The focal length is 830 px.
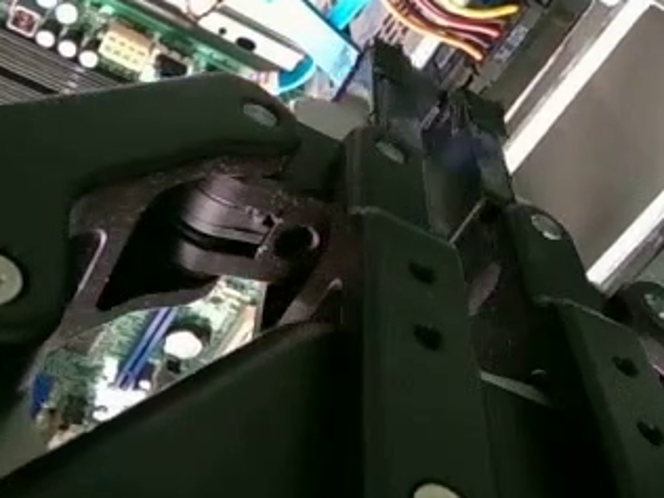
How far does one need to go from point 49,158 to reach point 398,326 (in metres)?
0.039

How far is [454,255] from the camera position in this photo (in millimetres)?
99

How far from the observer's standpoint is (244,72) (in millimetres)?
364

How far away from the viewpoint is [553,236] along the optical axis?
12.8cm

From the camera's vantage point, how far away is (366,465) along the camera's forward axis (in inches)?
2.65

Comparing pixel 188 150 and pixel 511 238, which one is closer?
pixel 188 150

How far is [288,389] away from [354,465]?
0.041 ft

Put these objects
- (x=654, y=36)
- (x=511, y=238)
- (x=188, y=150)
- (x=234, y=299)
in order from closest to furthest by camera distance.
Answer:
(x=188, y=150) < (x=511, y=238) < (x=654, y=36) < (x=234, y=299)

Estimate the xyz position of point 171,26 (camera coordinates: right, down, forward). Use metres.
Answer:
(-0.069, -0.096, 0.354)

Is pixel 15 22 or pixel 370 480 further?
pixel 15 22

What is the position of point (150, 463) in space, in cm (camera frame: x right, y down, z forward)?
(-1.4, 1.7, 6.7)

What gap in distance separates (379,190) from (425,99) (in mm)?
45

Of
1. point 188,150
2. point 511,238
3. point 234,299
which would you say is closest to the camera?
point 188,150

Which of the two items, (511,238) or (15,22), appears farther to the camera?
(15,22)

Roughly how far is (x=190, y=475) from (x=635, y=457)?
0.042 metres

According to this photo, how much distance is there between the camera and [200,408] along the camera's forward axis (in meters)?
0.074

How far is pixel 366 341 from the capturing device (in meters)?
0.080

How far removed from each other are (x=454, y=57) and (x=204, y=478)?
0.175 m

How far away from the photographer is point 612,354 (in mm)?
94

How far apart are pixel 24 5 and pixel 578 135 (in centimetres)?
23.2

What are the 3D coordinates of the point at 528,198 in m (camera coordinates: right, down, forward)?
(0.081, -0.021, 0.340)

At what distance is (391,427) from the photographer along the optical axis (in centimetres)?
7.1

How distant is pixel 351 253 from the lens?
98 mm
